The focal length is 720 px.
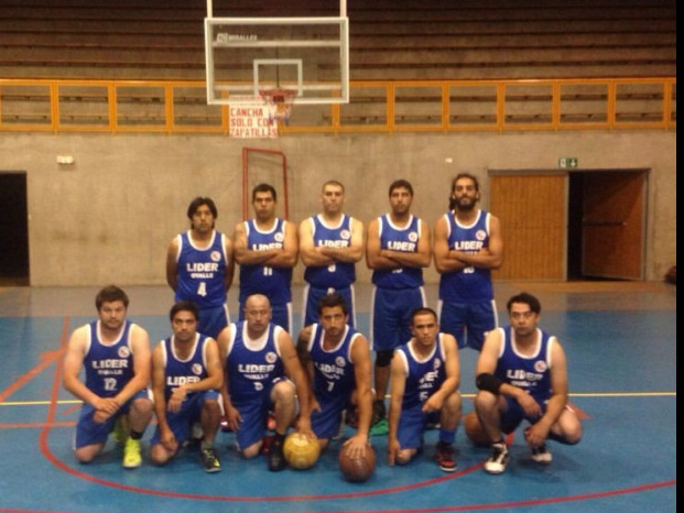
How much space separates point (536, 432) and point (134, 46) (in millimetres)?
13027

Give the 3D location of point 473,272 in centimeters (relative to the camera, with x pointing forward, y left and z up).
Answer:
(582, -105, -13)

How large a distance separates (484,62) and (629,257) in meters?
5.16

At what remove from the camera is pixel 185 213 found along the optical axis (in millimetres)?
14000

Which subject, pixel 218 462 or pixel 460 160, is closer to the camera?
pixel 218 462

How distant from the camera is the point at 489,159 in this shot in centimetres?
1443

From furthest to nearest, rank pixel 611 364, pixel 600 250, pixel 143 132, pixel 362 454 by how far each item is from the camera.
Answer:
pixel 600 250 > pixel 143 132 > pixel 611 364 > pixel 362 454

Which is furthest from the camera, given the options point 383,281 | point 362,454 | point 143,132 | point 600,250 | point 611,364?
point 600,250

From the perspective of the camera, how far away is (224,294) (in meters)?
5.96

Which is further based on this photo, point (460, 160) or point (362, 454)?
point (460, 160)

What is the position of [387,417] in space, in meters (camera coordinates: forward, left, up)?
(5.77, -0.36, -1.29)

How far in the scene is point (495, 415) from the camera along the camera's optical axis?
4860mm

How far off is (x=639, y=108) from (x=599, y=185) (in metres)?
1.88

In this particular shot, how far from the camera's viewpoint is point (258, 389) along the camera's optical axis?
198 inches

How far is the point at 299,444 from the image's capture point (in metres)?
4.76

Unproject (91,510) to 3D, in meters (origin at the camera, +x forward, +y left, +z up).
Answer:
(4.07, 1.44, -1.46)

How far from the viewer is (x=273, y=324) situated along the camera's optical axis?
18.3 ft

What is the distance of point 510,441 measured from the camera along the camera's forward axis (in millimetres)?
5406

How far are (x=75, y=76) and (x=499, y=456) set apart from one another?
42.8 ft

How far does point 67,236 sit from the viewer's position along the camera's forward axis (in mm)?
13856

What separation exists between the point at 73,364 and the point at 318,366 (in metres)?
1.68

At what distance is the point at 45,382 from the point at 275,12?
10.8 m
